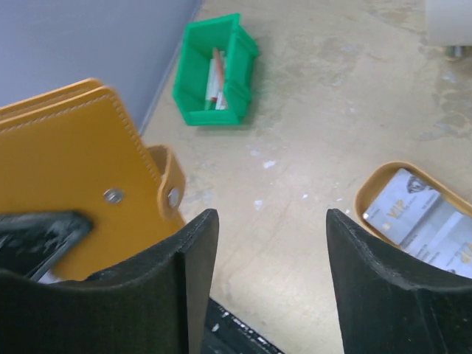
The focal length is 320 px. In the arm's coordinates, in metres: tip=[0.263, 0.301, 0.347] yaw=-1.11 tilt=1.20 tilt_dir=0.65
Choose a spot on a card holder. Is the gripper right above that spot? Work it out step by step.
Card holder: pixel (60, 162)
Spot straight below the gripper: (379, 248)
Offset right in the image ≈ -0.080 m
Offset up in the image ≈ 0.021 m
Image right, in the arm's axes = (cos(yaw), sin(yaw)) = (cos(-1.11), sin(-1.11)) = (0.445, -0.896)
Image up, in the arm's axes = (-sin(yaw), cos(yaw)) = (0.896, 0.445)
Move = offset right · image right + offset up · image up = -0.080 · (0.445, -0.896) + 0.021 · (0.896, 0.445) = (-0.017, 0.081) m
Goal = tip + move = (0.263, 0.301) + (-0.017, 0.081) = (0.246, 0.382) m
Distance to move = √((-0.017)² + 0.081²) = 0.083 m
Lined up (within 0.02 m)? 0.083 ≥ 0.02, so no
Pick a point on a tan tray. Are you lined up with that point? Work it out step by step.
Tan tray: pixel (369, 190)
Spot straight below the gripper: (379, 248)
Offset right in the image ≈ -0.003 m
Offset up in the image ≈ 0.076 m
Image right, in the arm's axes = (cos(yaw), sin(yaw)) = (cos(-1.11), sin(-1.11)) = (0.445, -0.896)
Image up, in the arm's axes = (-sin(yaw), cos(yaw)) = (0.896, 0.445)
Move = offset right · image right + offset up · image up = -0.003 · (0.445, -0.896) + 0.076 · (0.896, 0.445) = (0.067, 0.037) m
Goal = tip + move = (0.263, 0.301) + (0.067, 0.037) = (0.330, 0.338) m
Distance to move = √(0.067² + 0.037²) = 0.077 m
Lined up (within 0.02 m)? 0.077 ≥ 0.02, so no
